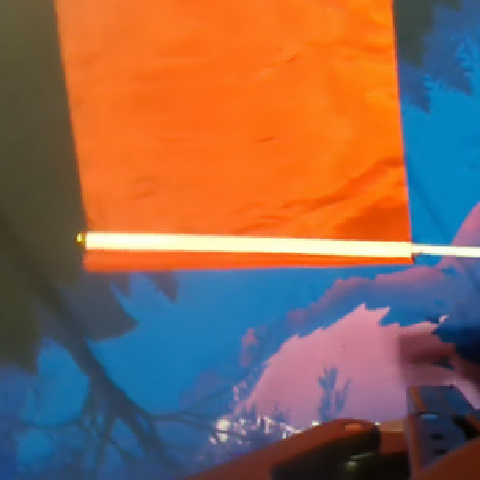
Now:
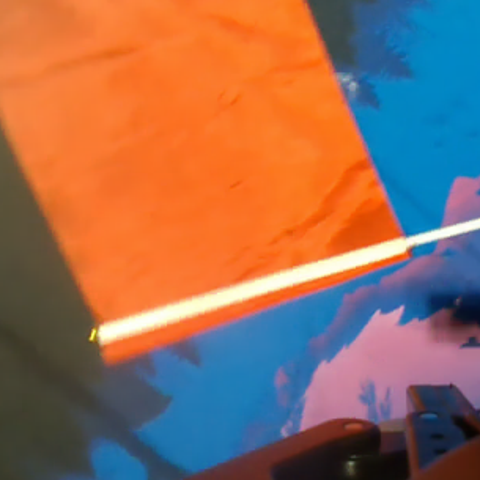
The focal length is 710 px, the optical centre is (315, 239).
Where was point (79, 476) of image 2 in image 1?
[21, 369]
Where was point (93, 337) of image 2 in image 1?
[80, 239]
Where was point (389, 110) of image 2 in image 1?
[437, 117]
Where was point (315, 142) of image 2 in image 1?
[357, 124]
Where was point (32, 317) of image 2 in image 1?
[24, 203]
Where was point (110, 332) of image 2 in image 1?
[98, 241]
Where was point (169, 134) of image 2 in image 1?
[218, 70]
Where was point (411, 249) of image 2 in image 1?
[416, 256]
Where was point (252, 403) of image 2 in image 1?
[213, 354]
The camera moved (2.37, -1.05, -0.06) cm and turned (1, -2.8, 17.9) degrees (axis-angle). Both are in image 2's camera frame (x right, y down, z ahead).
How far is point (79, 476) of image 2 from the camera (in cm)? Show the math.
In image 1: (21, 369)
Lens distortion: small
With the camera's turn undone = (21, 369) rotated by (-1, 2.8, -17.9) degrees = (114, 457)
Disparity in x = 114 − 79 = 35 px
Pixels from centre = 114 − 315 = -201 px
Depth = (focal length × move right − pixels from centre × move ahead) ÷ disparity = (710 × 2.37 − (-201) × (-0.06)) ÷ 35 = (1682.7 − 12.06) ÷ 35 = 1670.64 ÷ 35 = 47.7 cm
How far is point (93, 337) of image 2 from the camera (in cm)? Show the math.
In image 1: (80, 239)
Lens distortion: small
With the camera's turn undone = (80, 239) rotated by (-1, 2.8, -17.9) degrees = (130, 317)
Disparity in x = 130 − 93 = 37 px
Pixels from centre = 130 − 315 = -185 px
Depth = (focal length × move right − pixels from centre × move ahead) ÷ disparity = (710 × 2.37 − (-185) × (-0.06)) ÷ 37 = (1682.7 − 11.1) ÷ 37 = 1671.6 ÷ 37 = 45.2 cm
